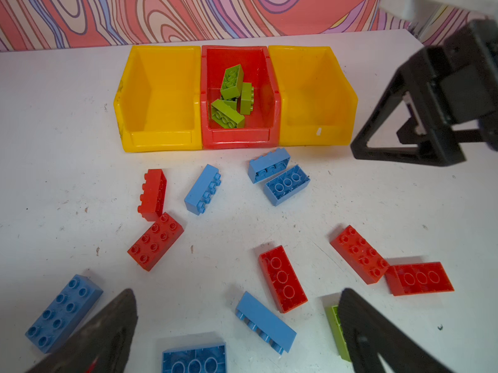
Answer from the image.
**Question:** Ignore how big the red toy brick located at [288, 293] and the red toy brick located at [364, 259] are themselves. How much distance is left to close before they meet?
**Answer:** Approx. 6.5 cm

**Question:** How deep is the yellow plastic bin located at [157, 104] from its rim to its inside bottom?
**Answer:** Approx. 7.6 cm

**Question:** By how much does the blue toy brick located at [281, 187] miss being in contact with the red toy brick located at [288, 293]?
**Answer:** Approx. 5.9 cm

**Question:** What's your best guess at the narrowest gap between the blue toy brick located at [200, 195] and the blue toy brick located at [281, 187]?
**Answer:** Approx. 6.7 cm

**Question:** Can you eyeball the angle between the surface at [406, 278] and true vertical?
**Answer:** Approx. 87°

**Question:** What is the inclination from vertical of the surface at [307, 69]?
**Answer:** Approx. 1°

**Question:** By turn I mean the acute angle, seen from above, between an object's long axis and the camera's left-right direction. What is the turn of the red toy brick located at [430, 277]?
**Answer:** Approx. 6°

